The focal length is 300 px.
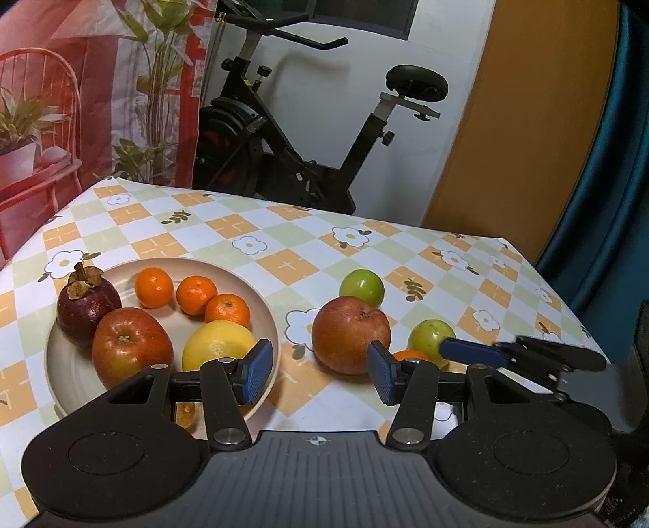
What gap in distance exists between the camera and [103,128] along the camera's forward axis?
2.063ft

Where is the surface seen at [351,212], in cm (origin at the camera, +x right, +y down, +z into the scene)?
(12.4, -23.7, 113.5)

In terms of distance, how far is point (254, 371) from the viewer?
11.2 centimetres

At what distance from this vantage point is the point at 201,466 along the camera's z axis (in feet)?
0.16

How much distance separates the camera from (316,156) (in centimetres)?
130.2

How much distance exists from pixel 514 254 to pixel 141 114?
3.596ft

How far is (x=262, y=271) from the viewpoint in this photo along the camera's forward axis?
336mm

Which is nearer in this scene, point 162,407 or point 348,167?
point 162,407

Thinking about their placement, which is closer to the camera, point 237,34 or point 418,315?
point 418,315

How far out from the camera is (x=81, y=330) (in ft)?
0.55

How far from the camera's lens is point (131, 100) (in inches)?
26.29

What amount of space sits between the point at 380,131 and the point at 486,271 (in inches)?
25.29

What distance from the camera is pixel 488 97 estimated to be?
488mm

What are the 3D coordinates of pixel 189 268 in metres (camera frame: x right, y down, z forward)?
(-0.127, -0.006, 0.279)

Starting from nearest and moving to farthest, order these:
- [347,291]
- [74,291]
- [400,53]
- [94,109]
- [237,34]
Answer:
[74,291], [347,291], [94,109], [400,53], [237,34]

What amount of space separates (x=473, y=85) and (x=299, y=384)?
0.66m

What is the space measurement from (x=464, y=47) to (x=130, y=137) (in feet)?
4.14

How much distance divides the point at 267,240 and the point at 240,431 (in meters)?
0.34

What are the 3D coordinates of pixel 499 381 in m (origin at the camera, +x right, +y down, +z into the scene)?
(0.057, 0.034, 0.079)

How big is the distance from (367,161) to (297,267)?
1.03 metres

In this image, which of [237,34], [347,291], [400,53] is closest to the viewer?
[347,291]

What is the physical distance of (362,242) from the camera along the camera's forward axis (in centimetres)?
44.4

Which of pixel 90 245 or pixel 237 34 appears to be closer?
pixel 90 245
